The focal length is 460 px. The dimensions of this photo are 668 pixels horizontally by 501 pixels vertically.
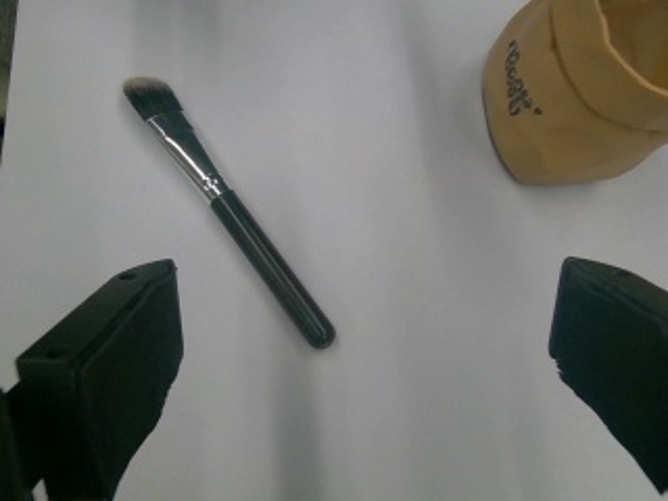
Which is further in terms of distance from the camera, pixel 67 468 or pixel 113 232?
pixel 113 232

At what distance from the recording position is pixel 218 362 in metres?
0.18

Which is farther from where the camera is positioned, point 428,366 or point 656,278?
point 656,278

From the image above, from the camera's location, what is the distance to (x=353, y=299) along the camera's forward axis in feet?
0.63

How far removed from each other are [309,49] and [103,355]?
193 mm

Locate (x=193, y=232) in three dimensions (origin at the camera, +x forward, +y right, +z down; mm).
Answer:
(189, -59, -7)

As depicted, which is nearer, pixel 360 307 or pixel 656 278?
pixel 360 307

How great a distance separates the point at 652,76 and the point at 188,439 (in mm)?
241

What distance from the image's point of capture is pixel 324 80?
0.22m

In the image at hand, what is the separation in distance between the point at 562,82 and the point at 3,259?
22.3cm

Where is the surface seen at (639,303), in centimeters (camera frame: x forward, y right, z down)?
(7.5, 5.0, 0.9)

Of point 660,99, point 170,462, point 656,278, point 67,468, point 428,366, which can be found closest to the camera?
point 67,468

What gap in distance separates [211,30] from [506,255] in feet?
0.57

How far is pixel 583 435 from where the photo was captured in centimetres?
19.0

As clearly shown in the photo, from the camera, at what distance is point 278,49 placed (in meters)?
0.22

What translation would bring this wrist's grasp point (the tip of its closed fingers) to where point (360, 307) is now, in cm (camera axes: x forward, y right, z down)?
(7.8, 0.4, 1.8)

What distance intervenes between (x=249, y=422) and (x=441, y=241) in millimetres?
111

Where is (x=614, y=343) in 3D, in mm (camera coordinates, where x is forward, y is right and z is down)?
(79, 49, 16)

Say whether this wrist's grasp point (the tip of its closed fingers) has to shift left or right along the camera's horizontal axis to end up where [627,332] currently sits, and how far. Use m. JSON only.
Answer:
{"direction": "right", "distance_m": 0.042}

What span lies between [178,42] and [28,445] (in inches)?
7.80

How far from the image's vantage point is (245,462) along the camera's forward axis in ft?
0.56

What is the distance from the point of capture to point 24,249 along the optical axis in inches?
7.00

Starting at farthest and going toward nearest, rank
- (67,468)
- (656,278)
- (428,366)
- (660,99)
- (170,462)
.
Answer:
(656,278) > (428,366) > (170,462) > (660,99) > (67,468)

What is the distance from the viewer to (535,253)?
20.8 centimetres

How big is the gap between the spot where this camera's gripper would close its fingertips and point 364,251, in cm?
8.5

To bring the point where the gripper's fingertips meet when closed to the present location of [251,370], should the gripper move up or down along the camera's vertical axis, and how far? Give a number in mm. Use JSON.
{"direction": "down", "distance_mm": 41}

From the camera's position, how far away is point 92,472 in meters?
0.06
